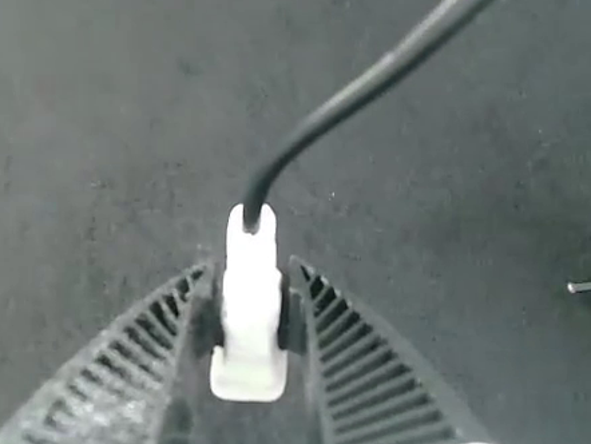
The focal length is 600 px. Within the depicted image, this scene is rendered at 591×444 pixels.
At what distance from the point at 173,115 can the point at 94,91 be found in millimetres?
42

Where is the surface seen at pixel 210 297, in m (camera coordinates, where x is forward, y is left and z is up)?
(0.122, 0.017, -0.015)

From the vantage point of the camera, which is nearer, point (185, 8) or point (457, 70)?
point (457, 70)

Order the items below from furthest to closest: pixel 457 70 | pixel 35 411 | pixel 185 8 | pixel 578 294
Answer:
pixel 185 8
pixel 457 70
pixel 578 294
pixel 35 411

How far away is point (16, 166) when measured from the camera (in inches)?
10.57

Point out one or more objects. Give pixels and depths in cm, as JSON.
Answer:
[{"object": "small white two-prong plug", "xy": [246, 330], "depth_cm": 12.6}]

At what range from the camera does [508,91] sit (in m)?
0.224

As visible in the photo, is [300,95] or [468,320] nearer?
[468,320]

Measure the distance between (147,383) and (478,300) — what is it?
0.140m

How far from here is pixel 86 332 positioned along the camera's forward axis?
23.8cm

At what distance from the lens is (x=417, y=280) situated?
21.2cm

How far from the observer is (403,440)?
0.085 meters

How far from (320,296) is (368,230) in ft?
0.351

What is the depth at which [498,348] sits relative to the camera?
20.0 cm

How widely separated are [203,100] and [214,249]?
0.066 metres

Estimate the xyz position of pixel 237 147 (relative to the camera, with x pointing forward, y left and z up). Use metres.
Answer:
(0.245, 0.024, 0.030)

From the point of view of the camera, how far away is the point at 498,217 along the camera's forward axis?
0.695ft

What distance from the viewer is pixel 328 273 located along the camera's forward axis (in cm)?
22.1
